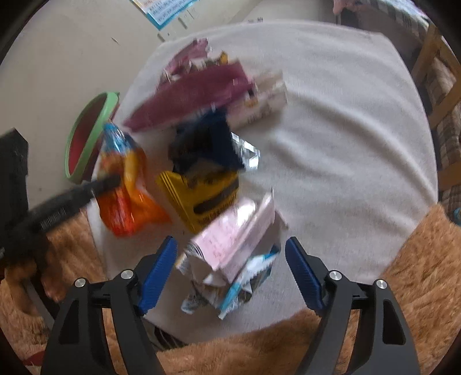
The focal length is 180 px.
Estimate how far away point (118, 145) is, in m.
0.155
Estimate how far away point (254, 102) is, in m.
0.142
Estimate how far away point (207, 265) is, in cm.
9.7
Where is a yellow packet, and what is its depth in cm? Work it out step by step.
Location: (199, 201)
Endpoints: (173, 207), (225, 171)
Size in the image = √((225 - 173)² + (207 - 171)²) = 63 px
Real size ≈ 4.7 cm
Distance from the camera = focal length · real size / size in the image = 180 · 4.7 / 63 = 13.4 cm
